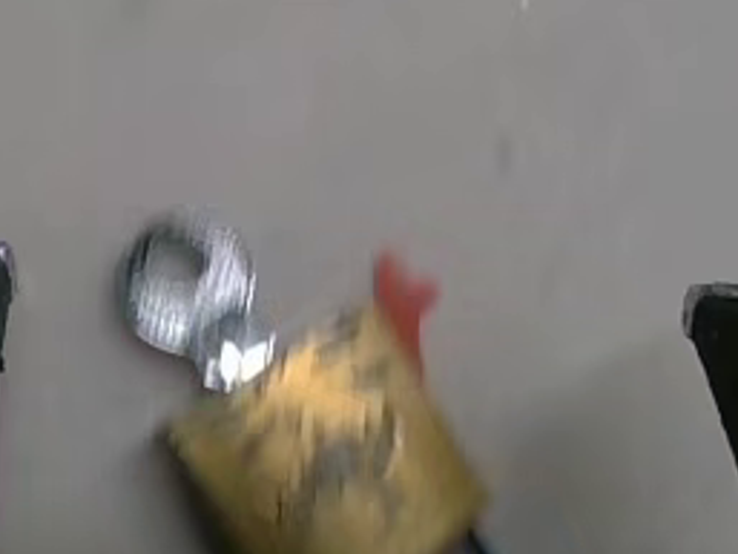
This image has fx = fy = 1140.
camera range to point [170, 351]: 11.0 centimeters
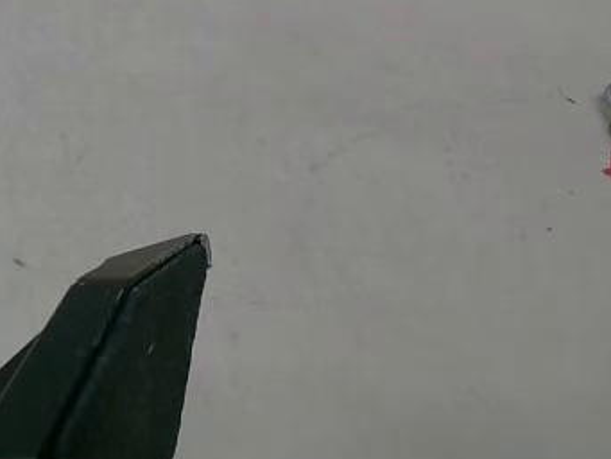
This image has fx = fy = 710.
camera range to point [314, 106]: 23.3 centimeters
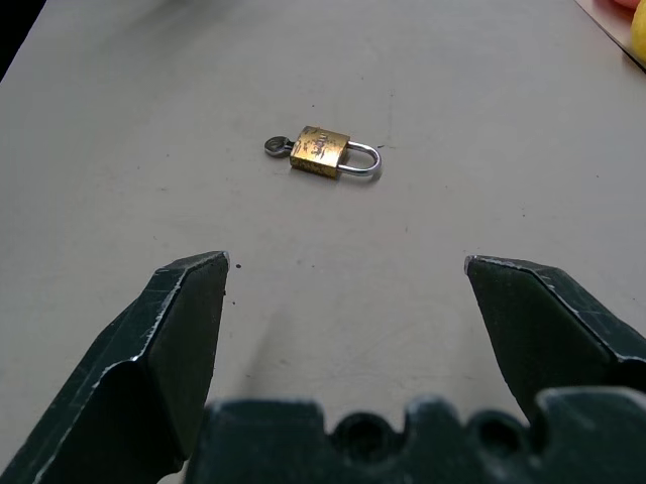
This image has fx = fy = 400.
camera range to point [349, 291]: 15.3 centimeters
